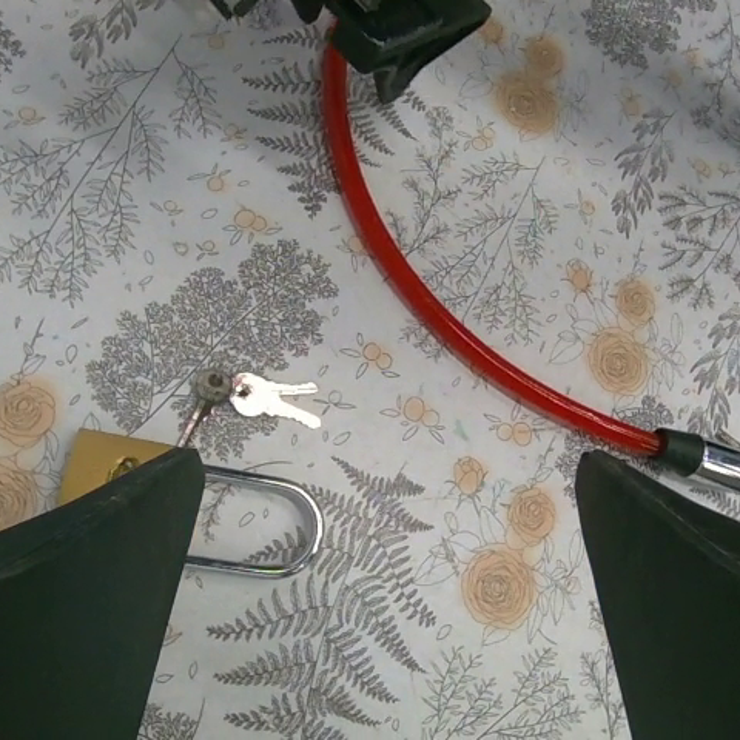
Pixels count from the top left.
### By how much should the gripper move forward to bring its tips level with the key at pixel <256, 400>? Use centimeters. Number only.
11.7

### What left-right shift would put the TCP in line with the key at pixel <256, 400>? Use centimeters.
left by 6.6

